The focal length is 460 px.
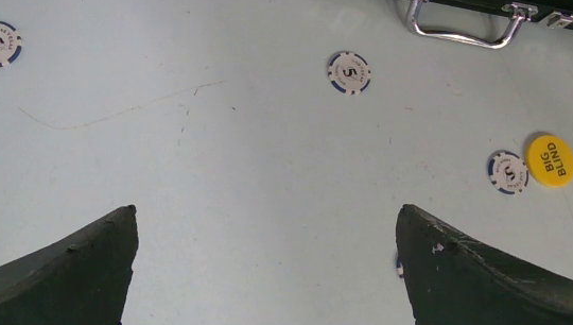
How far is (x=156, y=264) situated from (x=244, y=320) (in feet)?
0.263

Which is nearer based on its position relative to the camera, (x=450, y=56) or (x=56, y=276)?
(x=56, y=276)

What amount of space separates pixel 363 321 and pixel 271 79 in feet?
0.712

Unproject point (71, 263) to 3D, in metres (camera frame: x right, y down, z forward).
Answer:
(-0.047, 0.022, 0.099)

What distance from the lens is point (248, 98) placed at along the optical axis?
1.285ft

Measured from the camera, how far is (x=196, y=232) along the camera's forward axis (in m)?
0.359

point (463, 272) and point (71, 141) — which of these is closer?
point (463, 272)

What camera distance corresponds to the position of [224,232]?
364 millimetres

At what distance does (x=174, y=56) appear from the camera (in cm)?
38.5

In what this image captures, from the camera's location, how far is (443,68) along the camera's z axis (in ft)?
1.444

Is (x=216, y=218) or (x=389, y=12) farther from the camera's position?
(x=389, y=12)

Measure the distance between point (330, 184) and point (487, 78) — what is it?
19.6cm

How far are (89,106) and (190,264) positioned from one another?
150 mm

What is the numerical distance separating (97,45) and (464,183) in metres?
0.343

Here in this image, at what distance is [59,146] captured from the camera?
350 millimetres

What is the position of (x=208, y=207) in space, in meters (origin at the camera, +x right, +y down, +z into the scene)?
(-0.063, 0.036, 0.365)

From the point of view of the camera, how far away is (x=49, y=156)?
0.347 metres

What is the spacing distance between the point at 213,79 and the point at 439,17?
0.761ft

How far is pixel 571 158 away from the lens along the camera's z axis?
447 mm

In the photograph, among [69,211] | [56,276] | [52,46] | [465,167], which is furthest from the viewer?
[465,167]

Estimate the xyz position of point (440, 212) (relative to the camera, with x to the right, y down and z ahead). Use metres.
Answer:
(0.136, 0.044, 0.409)

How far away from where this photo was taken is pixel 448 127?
1.404ft

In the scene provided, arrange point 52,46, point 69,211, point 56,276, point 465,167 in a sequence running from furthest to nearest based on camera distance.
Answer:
point 465,167, point 52,46, point 69,211, point 56,276
